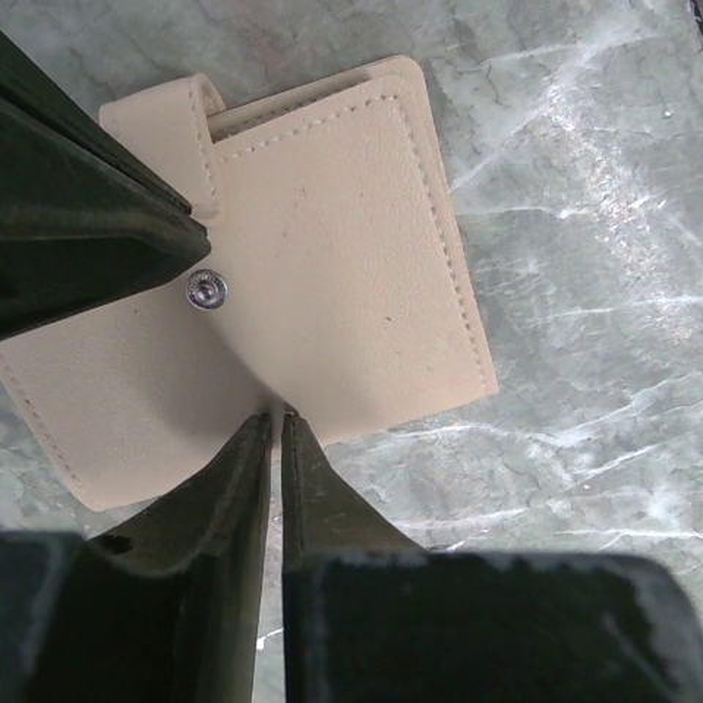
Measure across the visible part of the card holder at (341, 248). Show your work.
Physical size: about 7.0 cm
Opposite edges: (167, 84), (262, 404)
Apparent size = sqrt((262 - 167)^2 + (404 - 84)^2) = 334 px
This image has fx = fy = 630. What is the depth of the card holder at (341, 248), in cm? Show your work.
Distance from the camera = focal length * physical size / apparent size = 630 * 7.0 / 334 = 13.2 cm
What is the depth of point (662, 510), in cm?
17.1
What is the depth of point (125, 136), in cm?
12.3
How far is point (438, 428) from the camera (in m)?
0.164
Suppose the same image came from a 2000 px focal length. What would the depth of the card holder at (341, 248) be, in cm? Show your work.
Distance from the camera = focal length * physical size / apparent size = 2000 * 7.0 / 334 = 41.9 cm
